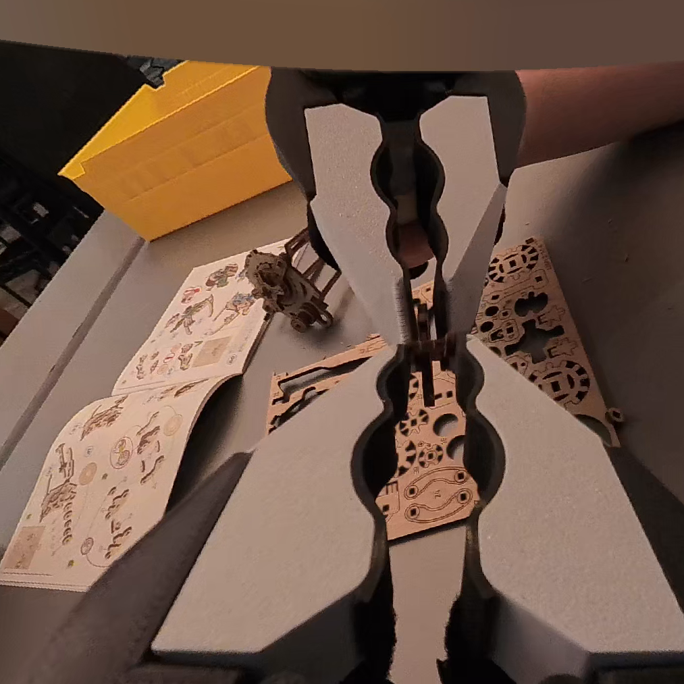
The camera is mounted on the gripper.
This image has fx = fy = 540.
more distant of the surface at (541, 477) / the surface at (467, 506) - the surface at (467, 506)
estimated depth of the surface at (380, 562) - 73 mm
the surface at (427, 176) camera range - 193 mm
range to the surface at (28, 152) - 1038 mm
